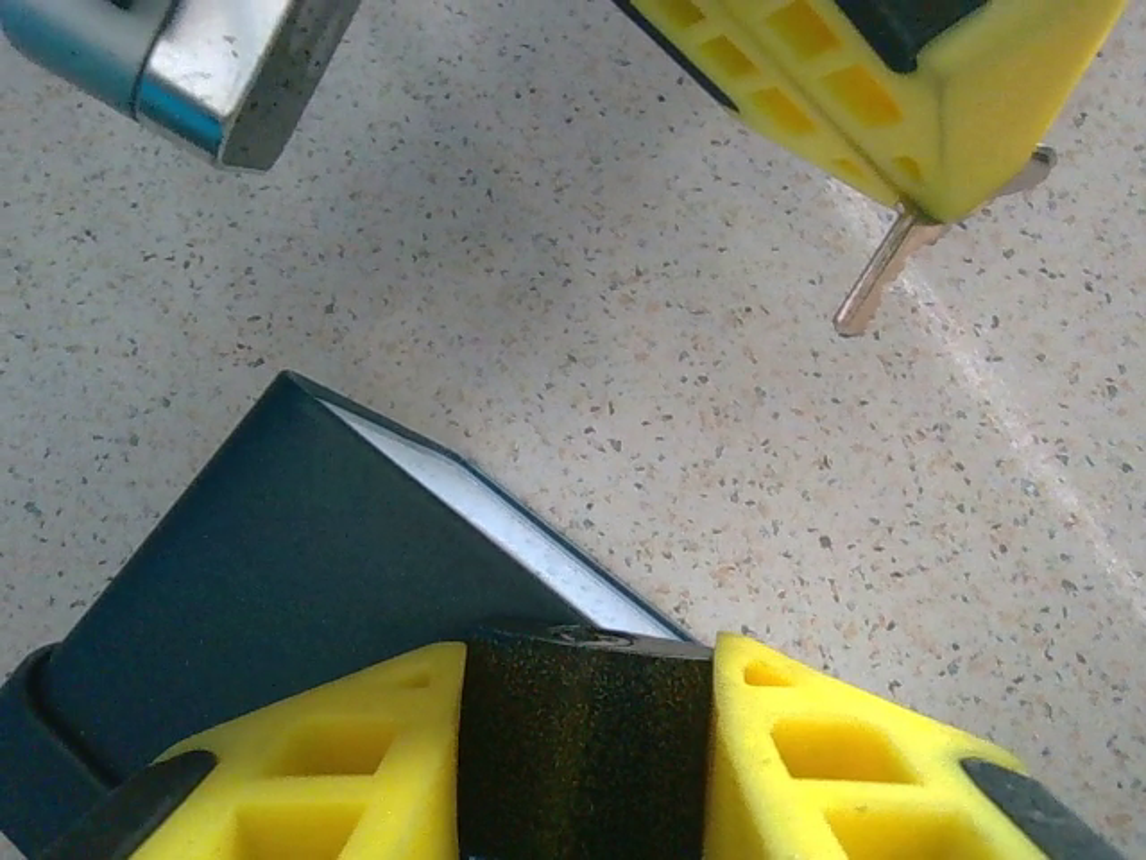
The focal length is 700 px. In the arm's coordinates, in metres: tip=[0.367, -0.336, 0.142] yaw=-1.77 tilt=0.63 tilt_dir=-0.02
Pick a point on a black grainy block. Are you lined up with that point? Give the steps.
Black grainy block: at (582, 755)
Where the gripper would land, going straight down: (582, 685)
Gap right in the picture ≈ 0.003 m
Gap up in the picture ≈ -0.003 m
Picture right, in the arm's axes = (cos(yaw), sin(yaw)) = (cos(-1.77), sin(-1.77)) = (-0.198, -0.980)
Picture up, in the arm's axes = (-sin(yaw), cos(yaw)) = (0.980, -0.198)
Move = gap right × picture right + gap up × picture up = 0.003 × (-0.198, -0.980) + (-0.003) × (0.980, -0.198) = (-0.004, -0.002) m
New position = tip + move = (0.367, -0.336) + (-0.004, -0.002) = (0.363, -0.338) m
Length of the move = √((-0.004)² + (-0.002)²) = 0.004 m
Lined up (within 0.02 m)? 0.004 < 0.02, so yes
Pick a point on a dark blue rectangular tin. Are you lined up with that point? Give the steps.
Dark blue rectangular tin: at (271, 611)
Where the gripper would land, going straight down: (582, 685)
Gap right in the picture ≈ -0.045 m
Gap up in the picture ≈ 0.008 m
Picture right, in the arm's axes = (cos(yaw), sin(yaw)) = (cos(-1.77), sin(-1.77)) = (-0.198, -0.980)
Picture up, in the arm's axes = (-sin(yaw), cos(yaw)) = (0.980, -0.198)
Move = gap right × picture right + gap up × picture up = -0.045 × (-0.198, -0.980) + 0.008 × (0.980, -0.198) = (0.017, 0.043) m
New position = tip + move = (0.367, -0.336) + (0.017, 0.043) = (0.384, -0.293) m
Length of the move = √(0.017² + 0.043²) = 0.046 m
Lined up (within 0.02 m)? 0.046 ≥ 0.02, so no
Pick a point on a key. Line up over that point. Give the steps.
Key: at (887, 269)
Where the gripper would land, going straight down: (582, 685)
Gap right in the picture ≈ 0.045 m
Gap up in the picture ≈ 0.060 m
Picture right, in the arm's axes = (cos(yaw), sin(yaw)) = (cos(-1.77), sin(-1.77)) = (-0.198, -0.980)
Picture up, in the arm's axes = (-sin(yaw), cos(yaw)) = (0.980, -0.198)
Move = gap right × picture right + gap up × picture up = 0.045 × (-0.198, -0.980) + 0.060 × (0.980, -0.198) = (0.050, -0.056) m
New position = tip + move = (0.367, -0.336) + (0.050, -0.056) = (0.417, -0.392) m
Length of the move = √(0.050² + (-0.056)²) = 0.075 m
Lined up already (within 0.02 m)? 0.075 ≥ 0.02, so no
